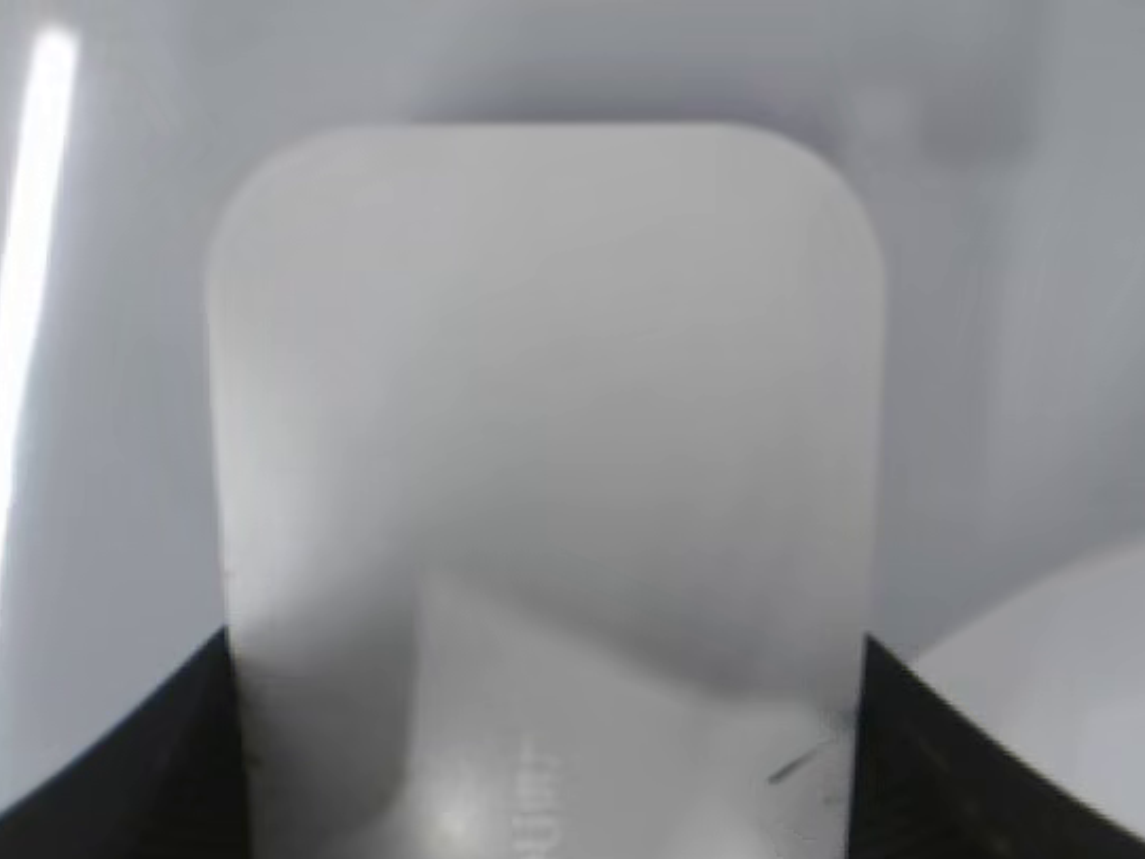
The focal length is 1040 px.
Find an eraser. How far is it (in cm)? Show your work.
Location: (542, 466)
Opposite edges: (223, 570), (868, 570)
Size in the image = 868 − 223 = 645 px
Physical size ≈ 6.1 cm
Distance from the camera = focal length × physical size / size in the image = 1040 × 6.1 / 645 = 9.8 cm
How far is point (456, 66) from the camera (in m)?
0.108
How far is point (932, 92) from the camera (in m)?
0.104
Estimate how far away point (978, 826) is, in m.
0.079
